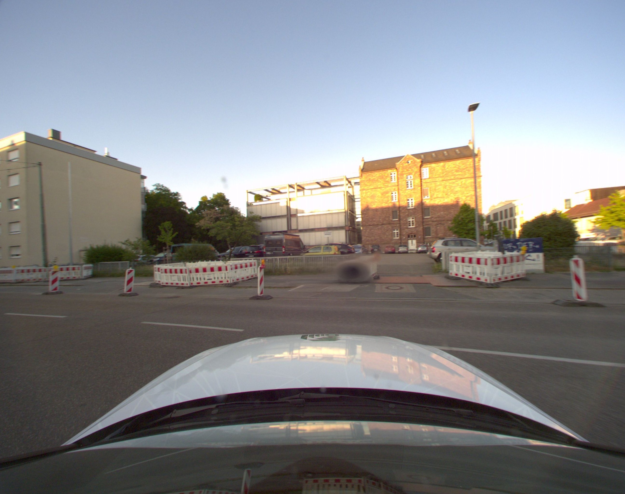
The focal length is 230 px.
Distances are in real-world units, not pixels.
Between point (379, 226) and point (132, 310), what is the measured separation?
46.0 m

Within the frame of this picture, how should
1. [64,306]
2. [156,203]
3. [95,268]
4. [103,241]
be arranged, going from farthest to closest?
[156,203]
[103,241]
[95,268]
[64,306]

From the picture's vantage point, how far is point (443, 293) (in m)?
7.72

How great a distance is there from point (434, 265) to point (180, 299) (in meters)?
13.1

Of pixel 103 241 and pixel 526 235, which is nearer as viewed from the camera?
pixel 526 235

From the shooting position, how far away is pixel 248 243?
51.5 m

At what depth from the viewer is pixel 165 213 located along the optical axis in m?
38.7

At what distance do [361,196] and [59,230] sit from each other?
47229 millimetres

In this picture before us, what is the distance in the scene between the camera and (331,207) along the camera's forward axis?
5205 centimetres

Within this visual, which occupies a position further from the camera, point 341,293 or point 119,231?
point 119,231

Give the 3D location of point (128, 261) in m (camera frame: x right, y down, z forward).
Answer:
(-17.33, 1.40, 21.46)

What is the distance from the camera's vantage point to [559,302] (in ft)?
20.2

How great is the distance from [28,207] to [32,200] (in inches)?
33.5

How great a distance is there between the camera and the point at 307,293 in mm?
9460

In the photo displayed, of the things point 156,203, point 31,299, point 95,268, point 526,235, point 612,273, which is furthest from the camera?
point 156,203

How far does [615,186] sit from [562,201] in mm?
16496

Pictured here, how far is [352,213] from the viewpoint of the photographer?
55.5 m

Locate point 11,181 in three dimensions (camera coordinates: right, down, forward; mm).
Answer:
(-36163, -7521, 27733)

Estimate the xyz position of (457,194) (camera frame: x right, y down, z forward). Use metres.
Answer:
(26.51, -9.61, 44.08)

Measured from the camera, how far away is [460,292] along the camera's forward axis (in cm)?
779

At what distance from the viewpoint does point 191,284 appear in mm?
12013

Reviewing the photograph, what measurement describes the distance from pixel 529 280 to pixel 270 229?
171ft
